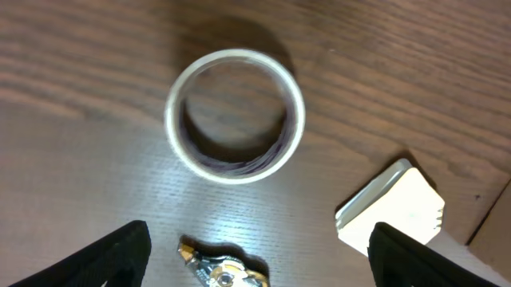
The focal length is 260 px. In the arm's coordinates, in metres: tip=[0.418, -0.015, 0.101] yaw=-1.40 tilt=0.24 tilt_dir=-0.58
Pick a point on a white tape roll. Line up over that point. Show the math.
White tape roll: pixel (220, 171)
Where the gripper would land: (232, 148)
Offset right in the image ~ -0.009 m
Offset up in the image ~ -0.012 m
Image right, in the arm's axes = (cos(yaw), sin(yaw)) = (cos(-1.40), sin(-1.40)) = (0.170, -0.985)
Image up, in the arm's axes = (-sin(yaw), cos(yaw)) = (0.985, 0.170)
Move = offset right * image right + offset up * image up = -0.009 * (0.170, -0.985) + (-0.012) * (0.985, 0.170) = (-0.013, 0.007) m
Target = tip + move = (0.418, -0.015) + (-0.013, 0.007) = (0.405, -0.008) m
Distance to move = sqrt((-0.013)**2 + 0.007**2) = 0.015 m
Lined up already (within 0.02 m)? 0.015 < 0.02, so yes
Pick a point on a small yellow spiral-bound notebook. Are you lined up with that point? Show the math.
Small yellow spiral-bound notebook: pixel (398, 200)
Where the gripper would land: (232, 148)
Offset right in the image ~ 0.135 m
Offset up in the image ~ -0.045 m
Image right, in the arm's axes = (cos(yaw), sin(yaw)) = (cos(-1.40), sin(-1.40)) = (0.170, -0.985)
Image up, in the arm's axes = (-sin(yaw), cos(yaw)) = (0.985, 0.170)
Move = offset right * image right + offset up * image up = 0.135 * (0.170, -0.985) + (-0.045) * (0.985, 0.170) = (-0.021, -0.141) m
Target = tip + move = (0.418, -0.015) + (-0.021, -0.141) = (0.397, -0.156) m
Distance to move = sqrt((-0.021)**2 + (-0.141)**2) = 0.143 m
Lined up (within 0.02 m)? 0.143 >= 0.02, so no
